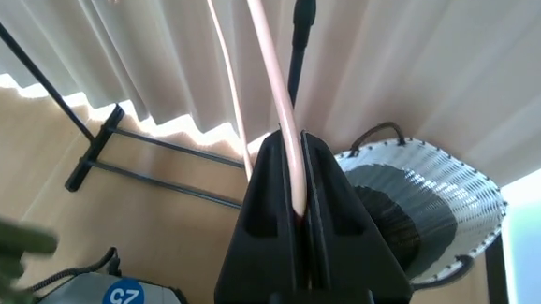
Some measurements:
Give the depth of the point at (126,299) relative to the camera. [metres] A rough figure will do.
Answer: 0.69 m
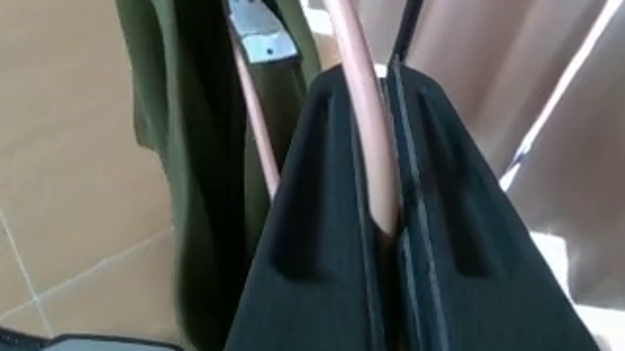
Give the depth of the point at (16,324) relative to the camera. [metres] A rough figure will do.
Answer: 1.06 m
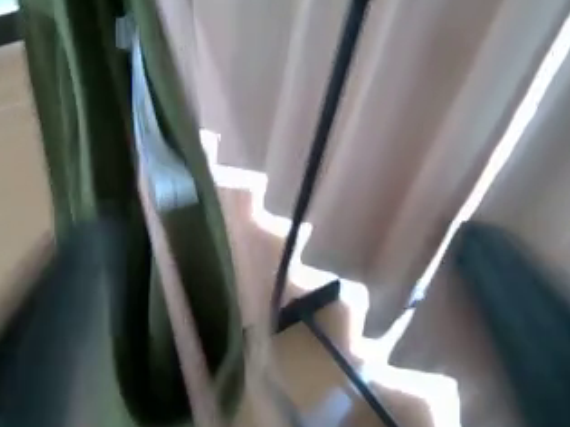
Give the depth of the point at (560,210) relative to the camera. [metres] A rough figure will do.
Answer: 0.75 m
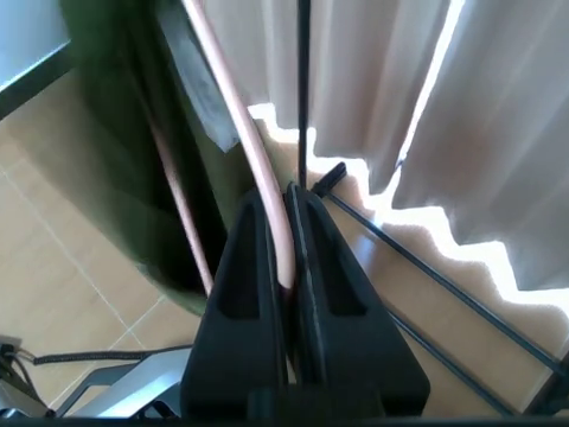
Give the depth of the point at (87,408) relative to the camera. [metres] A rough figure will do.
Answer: 0.75 m
